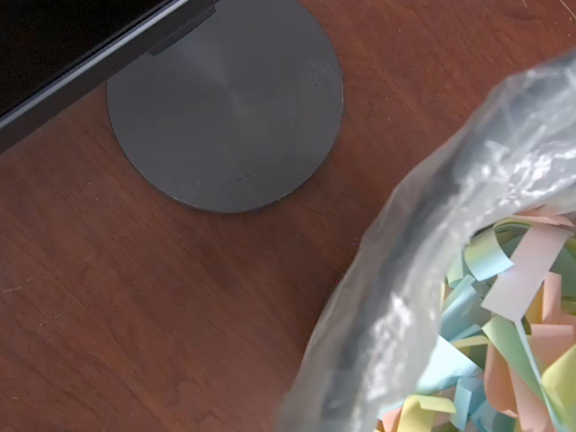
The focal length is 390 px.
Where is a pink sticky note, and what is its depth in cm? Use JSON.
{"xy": [509, 297], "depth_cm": 19.8}
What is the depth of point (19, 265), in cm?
29.8
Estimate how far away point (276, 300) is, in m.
0.317
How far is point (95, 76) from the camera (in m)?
0.147
